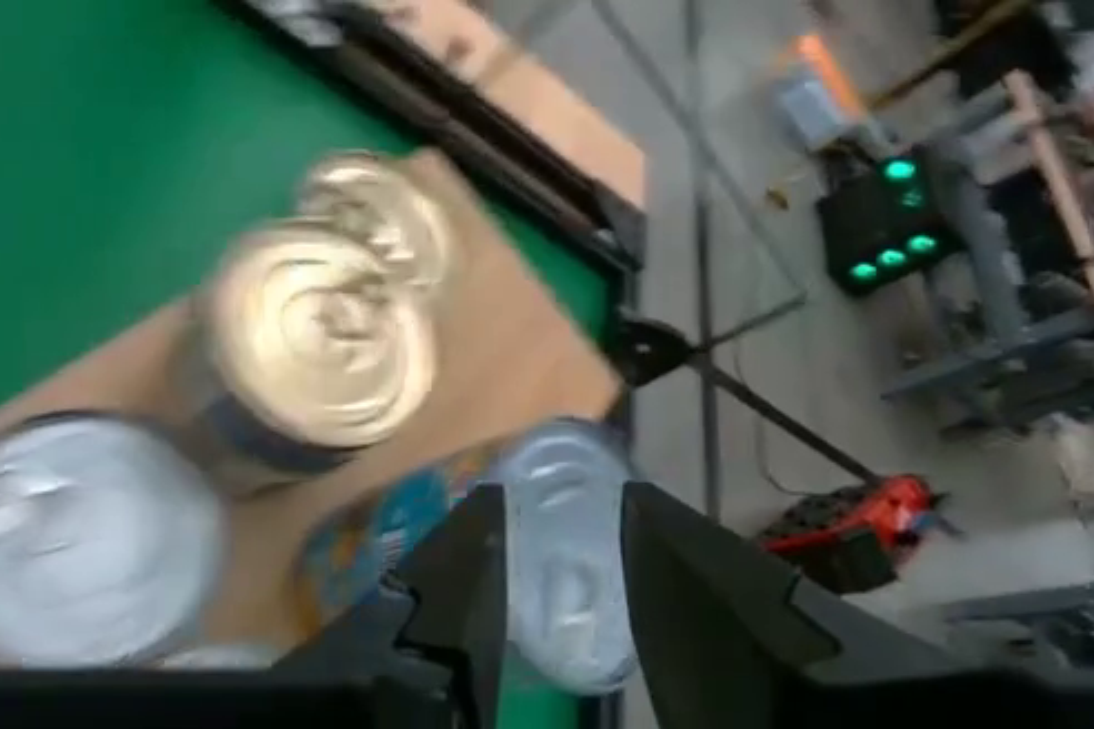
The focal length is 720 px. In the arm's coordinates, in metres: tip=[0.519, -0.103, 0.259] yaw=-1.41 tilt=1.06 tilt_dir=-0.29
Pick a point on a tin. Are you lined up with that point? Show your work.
Tin: pixel (76, 525)
Spot straight below the gripper: (121, 705)
Gap right in the picture ≈ -0.042 m
Gap up in the picture ≈ 0.040 m
Picture right, in the arm's axes = (cos(yaw), sin(yaw)) = (cos(-1.41), sin(-1.41)) = (0.160, -0.987)
Picture up, in the arm's axes = (-sin(yaw), cos(yaw)) = (0.987, 0.160)
Move = gap right × picture right + gap up × picture up = -0.042 × (0.160, -0.987) + 0.040 × (0.987, 0.160) = (0.033, 0.048) m
Goal = tip + move = (0.519, -0.103) + (0.033, 0.048) = (0.552, -0.055) m
Length of the move = √(0.033² + 0.048²) = 0.058 m
Lined up (within 0.02 m)? 0.058 ≥ 0.02, so no
